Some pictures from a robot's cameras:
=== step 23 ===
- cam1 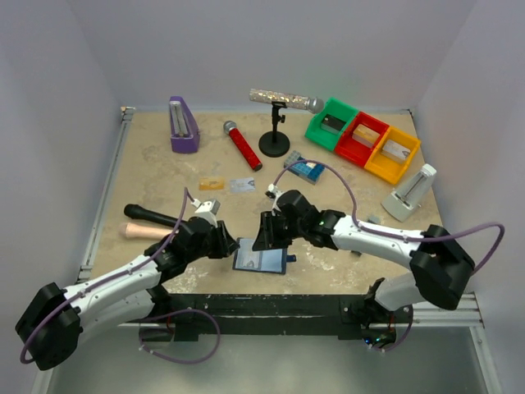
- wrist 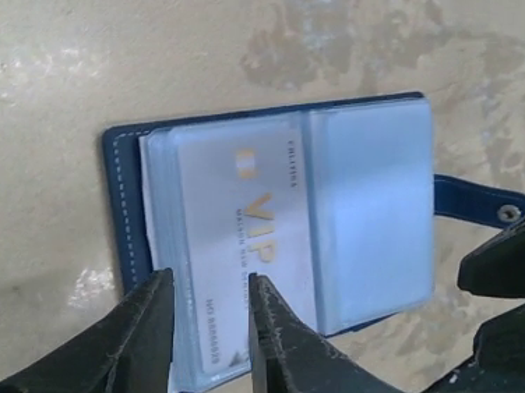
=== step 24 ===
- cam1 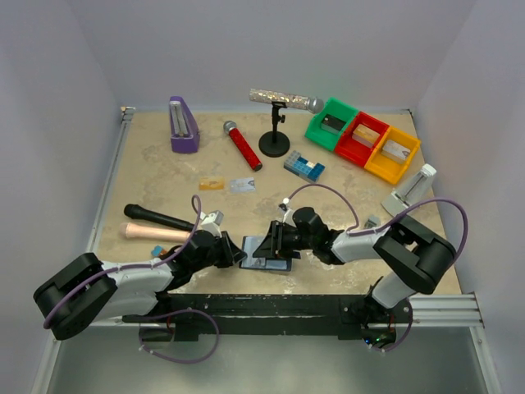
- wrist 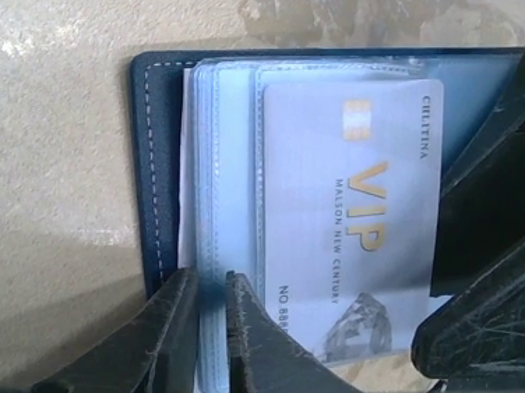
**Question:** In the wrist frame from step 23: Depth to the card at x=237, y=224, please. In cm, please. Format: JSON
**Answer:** {"value_cm": 20.0}

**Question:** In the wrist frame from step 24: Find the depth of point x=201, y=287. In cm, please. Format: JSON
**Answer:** {"value_cm": 14.9}

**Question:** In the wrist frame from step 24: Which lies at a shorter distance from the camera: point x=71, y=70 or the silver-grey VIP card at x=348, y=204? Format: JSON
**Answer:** {"value": "point x=71, y=70"}

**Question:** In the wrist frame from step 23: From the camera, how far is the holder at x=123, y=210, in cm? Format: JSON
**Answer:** {"value_cm": 18.0}

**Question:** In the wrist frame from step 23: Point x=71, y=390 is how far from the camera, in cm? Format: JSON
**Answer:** {"value_cm": 7.2}

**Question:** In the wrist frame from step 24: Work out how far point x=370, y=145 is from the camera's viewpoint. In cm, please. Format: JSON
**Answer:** {"value_cm": 15.6}

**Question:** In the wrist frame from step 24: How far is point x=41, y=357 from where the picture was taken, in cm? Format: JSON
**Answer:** {"value_cm": 12.5}

